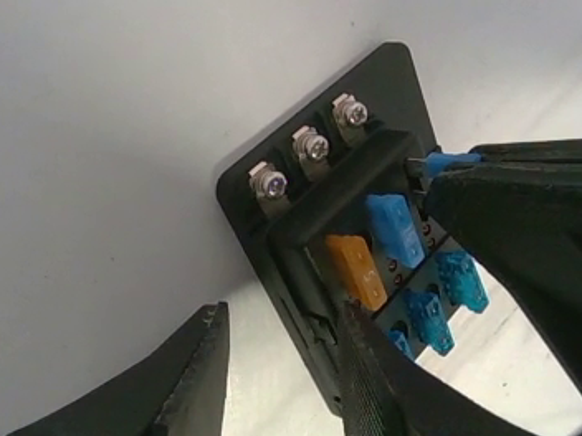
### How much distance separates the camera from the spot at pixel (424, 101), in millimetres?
Around 185 millimetres.

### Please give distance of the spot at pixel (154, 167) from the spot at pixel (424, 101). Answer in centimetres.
8.5 centimetres or so.

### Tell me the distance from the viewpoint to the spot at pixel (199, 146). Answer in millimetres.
It's 143 millimetres away.

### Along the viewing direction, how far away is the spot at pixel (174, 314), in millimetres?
Roughly 146 millimetres.

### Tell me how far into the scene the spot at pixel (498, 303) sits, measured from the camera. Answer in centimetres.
23.9 centimetres, roughly.

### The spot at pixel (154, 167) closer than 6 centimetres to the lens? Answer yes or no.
No.

